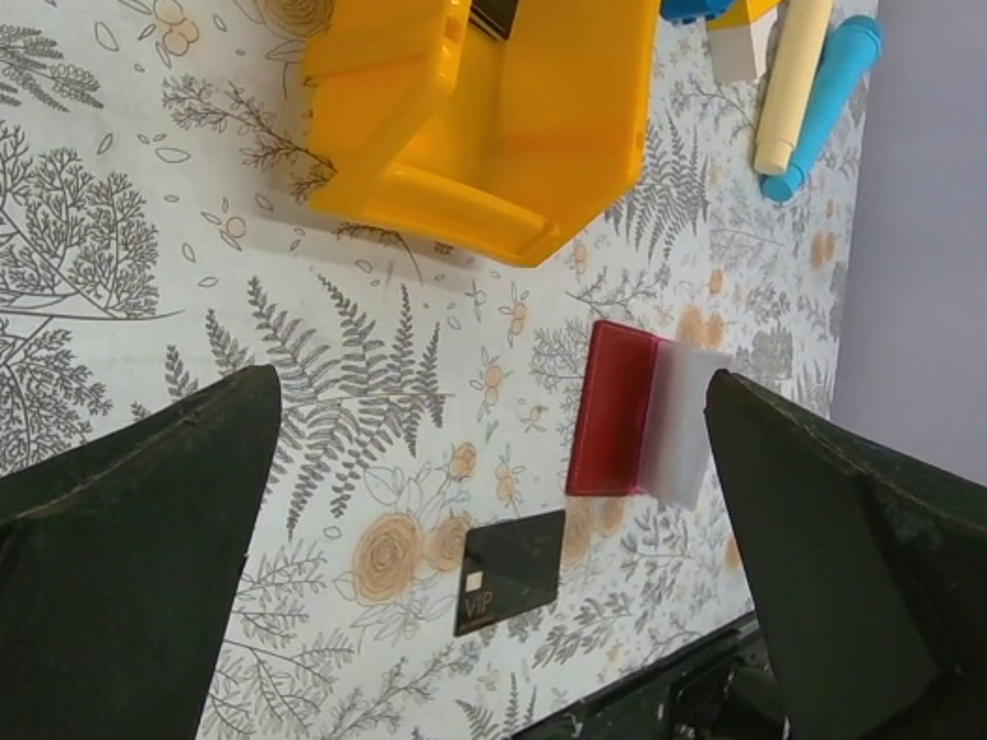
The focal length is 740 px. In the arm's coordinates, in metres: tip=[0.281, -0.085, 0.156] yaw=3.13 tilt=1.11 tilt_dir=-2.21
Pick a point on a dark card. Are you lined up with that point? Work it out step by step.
Dark card: pixel (512, 557)
Spot straight below the gripper: (162, 331)
Gap right in the image ≈ 0.185 m
Gap up in the image ≈ -0.135 m
Image right, in the arm's axes = (cos(yaw), sin(yaw)) = (cos(3.13), sin(3.13)) = (-1.000, 0.012)
Image up, in the arm's axes = (-sin(yaw), cos(yaw)) = (-0.012, -1.000)
Move = gap right × image right + gap up × image up = 0.185 × (-1.000, 0.012) + (-0.135) × (-0.012, -1.000) = (-0.183, 0.137) m
Goal = tip + move = (0.281, -0.085) + (-0.183, 0.137) = (0.098, 0.052) m
Distance to move = √((-0.183)² + 0.137²) = 0.229 m
Lined up (within 0.02 m)? 0.229 ≥ 0.02, so no
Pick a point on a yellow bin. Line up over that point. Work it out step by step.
Yellow bin: pixel (474, 141)
Spot straight below the gripper: (162, 331)
Gap right in the image ≈ 0.145 m
Gap up in the image ≈ 0.078 m
Image right, in the arm's axes = (cos(yaw), sin(yaw)) = (cos(3.13), sin(3.13)) = (-1.000, 0.012)
Image up, in the arm's axes = (-sin(yaw), cos(yaw)) = (-0.012, -1.000)
Move = gap right × image right + gap up × image up = 0.145 × (-1.000, 0.012) + 0.078 × (-0.012, -1.000) = (-0.146, -0.076) m
Goal = tip + move = (0.281, -0.085) + (-0.146, -0.076) = (0.135, -0.161) m
Distance to move = √((-0.146)² + (-0.076)²) = 0.165 m
Lined up already (within 0.02 m)? 0.165 ≥ 0.02, so no
